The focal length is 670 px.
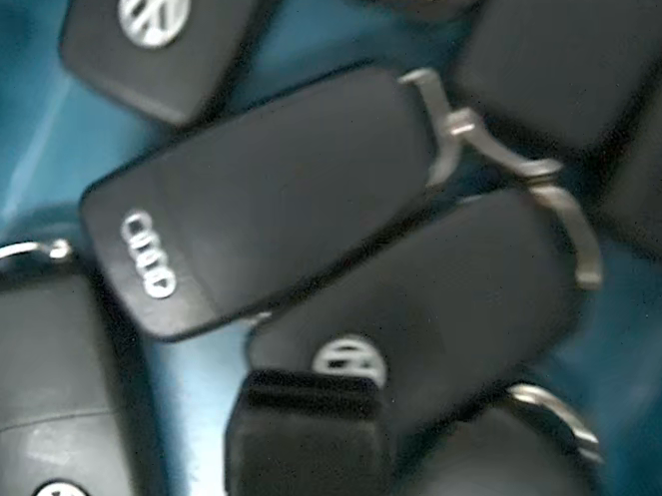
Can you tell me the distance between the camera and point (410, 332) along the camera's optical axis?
120 millimetres

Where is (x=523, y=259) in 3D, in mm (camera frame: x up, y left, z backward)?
(-2, -34, -119)

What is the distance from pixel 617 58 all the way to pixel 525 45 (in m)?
0.015

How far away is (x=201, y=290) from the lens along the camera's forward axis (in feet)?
0.387

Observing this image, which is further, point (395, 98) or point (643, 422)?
point (643, 422)

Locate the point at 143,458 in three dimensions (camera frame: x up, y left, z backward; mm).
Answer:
(-37, 36, -130)

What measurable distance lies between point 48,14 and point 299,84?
4.8 cm

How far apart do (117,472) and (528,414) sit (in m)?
0.078

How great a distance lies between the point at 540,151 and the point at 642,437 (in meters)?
0.060

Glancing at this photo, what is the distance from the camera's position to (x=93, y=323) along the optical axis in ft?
0.404

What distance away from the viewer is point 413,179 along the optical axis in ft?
0.380

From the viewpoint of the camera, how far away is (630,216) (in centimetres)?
11.7

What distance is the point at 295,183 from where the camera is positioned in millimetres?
116

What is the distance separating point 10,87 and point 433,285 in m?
0.084

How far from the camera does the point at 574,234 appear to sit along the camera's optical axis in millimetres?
123

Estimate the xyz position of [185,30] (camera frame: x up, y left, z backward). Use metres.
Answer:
(0.034, 0.024, -0.110)

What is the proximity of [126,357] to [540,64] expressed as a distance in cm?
9.1

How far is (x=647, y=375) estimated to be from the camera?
0.137 meters

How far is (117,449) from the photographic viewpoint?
4.96 inches
